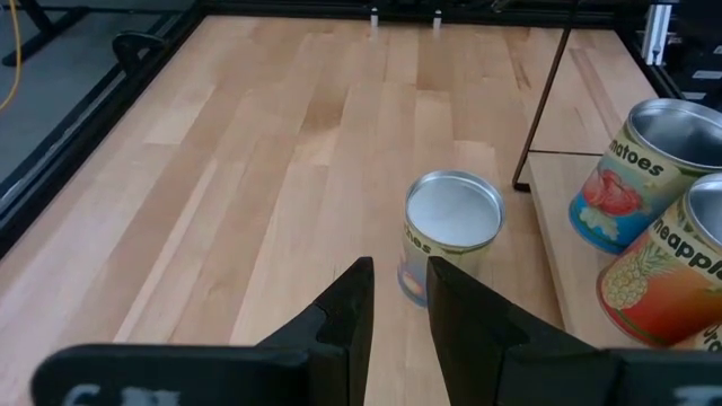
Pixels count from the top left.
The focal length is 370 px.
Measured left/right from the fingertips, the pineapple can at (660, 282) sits 16.1 centimeters right.
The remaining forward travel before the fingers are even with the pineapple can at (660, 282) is 8.6 centimeters.
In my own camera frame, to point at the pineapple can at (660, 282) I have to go down.
